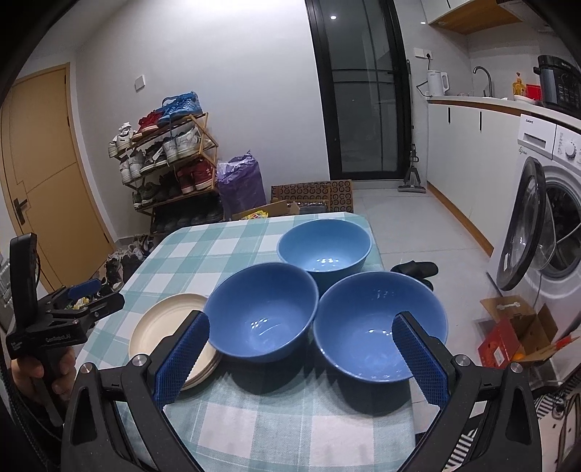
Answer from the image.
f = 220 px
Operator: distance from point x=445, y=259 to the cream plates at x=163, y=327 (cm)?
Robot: Close to 129.3cm.
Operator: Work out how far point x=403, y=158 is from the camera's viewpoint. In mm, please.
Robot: That's 1751mm.
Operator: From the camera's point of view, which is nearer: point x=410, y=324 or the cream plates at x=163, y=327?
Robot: Point x=410, y=324 is nearer the lens.
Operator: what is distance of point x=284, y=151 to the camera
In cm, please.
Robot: I'd estimate 122.1cm.
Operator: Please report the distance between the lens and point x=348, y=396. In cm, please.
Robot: Looks like 24.6cm.
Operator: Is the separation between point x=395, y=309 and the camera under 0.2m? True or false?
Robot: false
